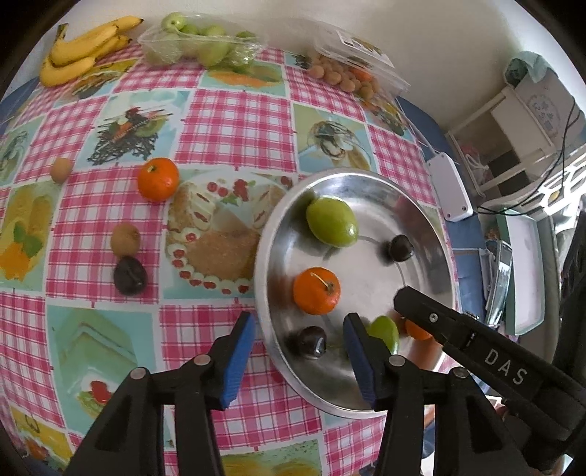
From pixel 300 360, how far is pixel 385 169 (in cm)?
26.5

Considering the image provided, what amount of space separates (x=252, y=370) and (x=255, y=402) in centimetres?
2.8

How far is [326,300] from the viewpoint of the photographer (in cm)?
16.5

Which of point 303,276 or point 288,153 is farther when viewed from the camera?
point 288,153

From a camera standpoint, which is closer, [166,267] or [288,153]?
[166,267]

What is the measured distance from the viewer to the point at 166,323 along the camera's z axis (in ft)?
0.48

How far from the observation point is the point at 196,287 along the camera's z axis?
0.528 feet

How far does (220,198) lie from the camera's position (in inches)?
7.29

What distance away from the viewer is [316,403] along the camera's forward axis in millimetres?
139

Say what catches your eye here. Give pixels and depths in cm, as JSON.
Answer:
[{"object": "tablecloth", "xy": [234, 110], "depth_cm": 21.4}, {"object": "dark plum", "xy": [307, 341], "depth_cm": 16.3}, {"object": "steel bowl", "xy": [432, 234], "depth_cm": 24.0}]

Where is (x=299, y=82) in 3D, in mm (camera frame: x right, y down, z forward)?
(4, -276, 275)

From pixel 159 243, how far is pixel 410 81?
0.60 m

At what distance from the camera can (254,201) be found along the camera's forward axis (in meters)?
0.20

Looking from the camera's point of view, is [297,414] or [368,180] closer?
[297,414]

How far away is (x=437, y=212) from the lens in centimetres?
31.1

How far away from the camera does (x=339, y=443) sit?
160mm

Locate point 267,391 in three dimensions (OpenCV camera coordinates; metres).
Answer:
(-0.024, 0.108, 0.158)

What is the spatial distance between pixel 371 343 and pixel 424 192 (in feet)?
1.03
